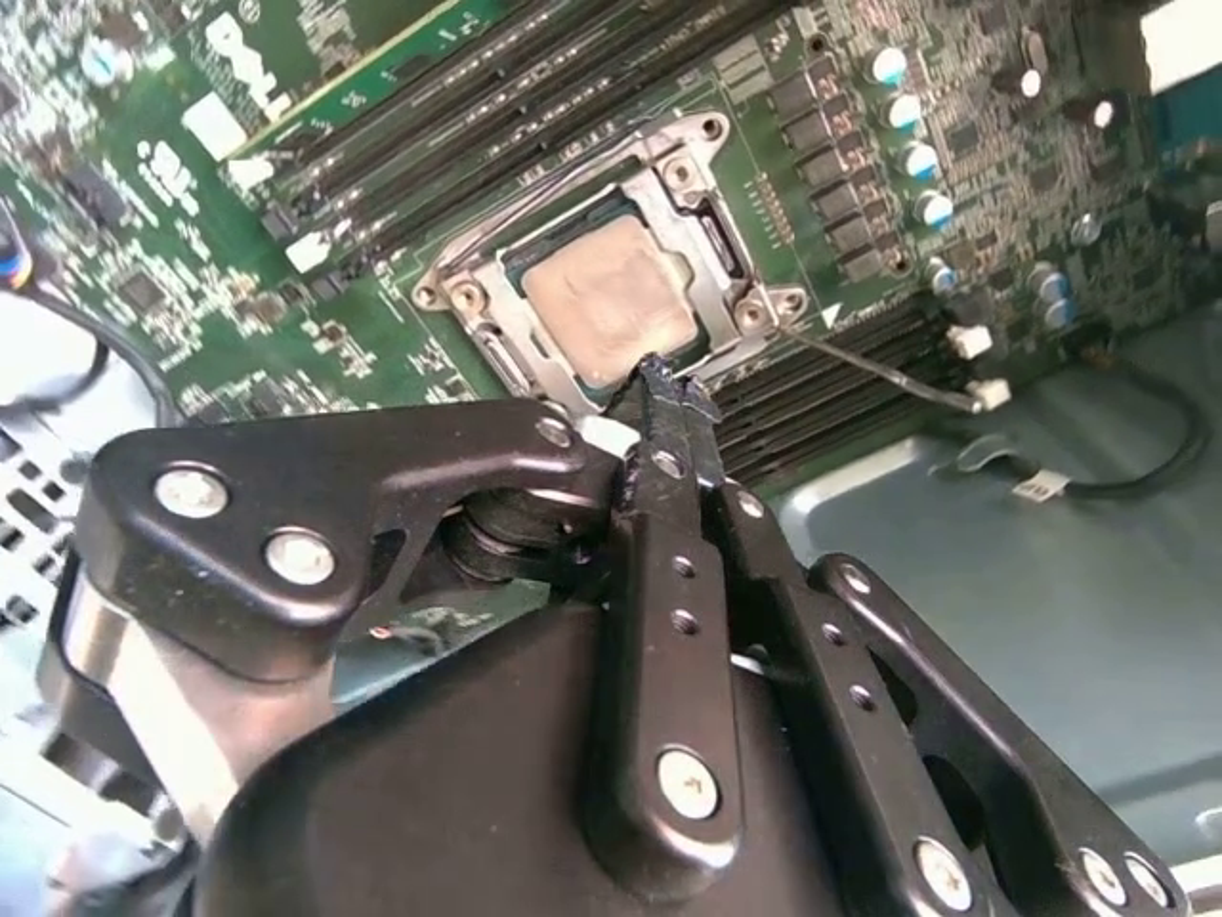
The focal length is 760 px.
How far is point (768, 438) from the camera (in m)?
0.25
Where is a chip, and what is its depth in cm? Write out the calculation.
Position in the image: (608, 295)
Edge pixels: (554, 337), (679, 262)
Size in the image = sqrt((679 - 554)^2 + (337 - 262)^2) = 146 px
Physical size ≈ 4.2 cm
Distance = focal length * physical size / size in the image = 760 * 4.2 / 146 = 21.9 cm
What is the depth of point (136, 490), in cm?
6.6
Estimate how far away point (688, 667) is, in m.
0.07
